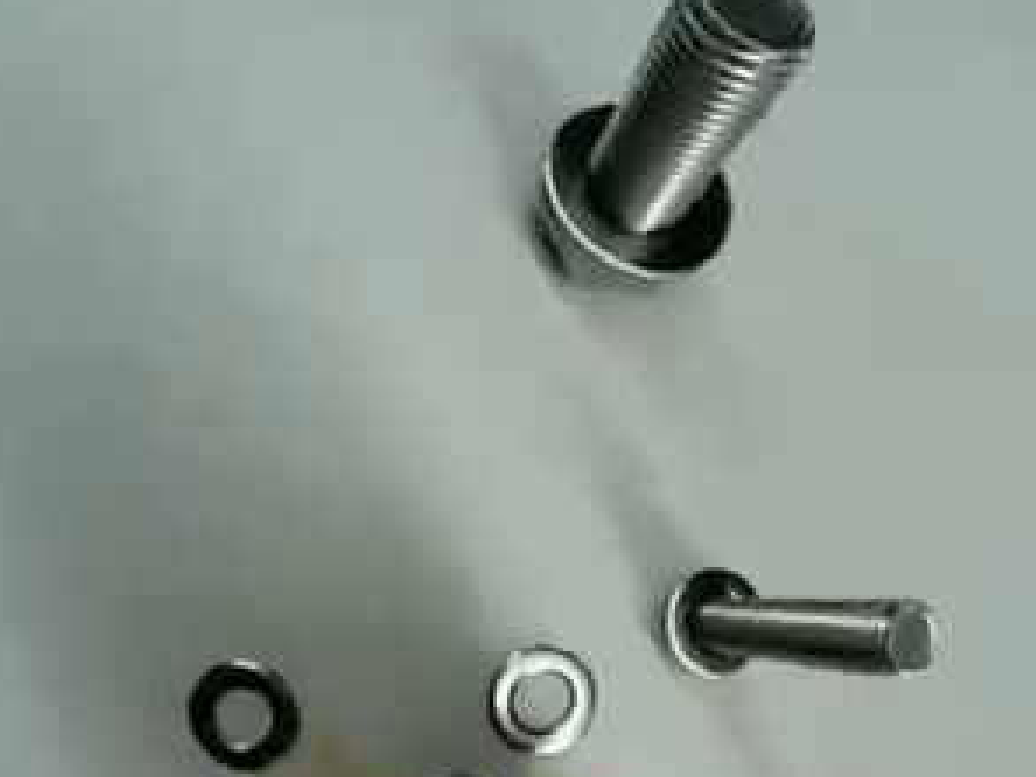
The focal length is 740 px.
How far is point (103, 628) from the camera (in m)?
0.122
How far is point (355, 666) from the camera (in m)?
0.124
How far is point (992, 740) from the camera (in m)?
0.130
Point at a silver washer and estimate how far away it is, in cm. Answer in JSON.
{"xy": [544, 659], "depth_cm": 12.5}
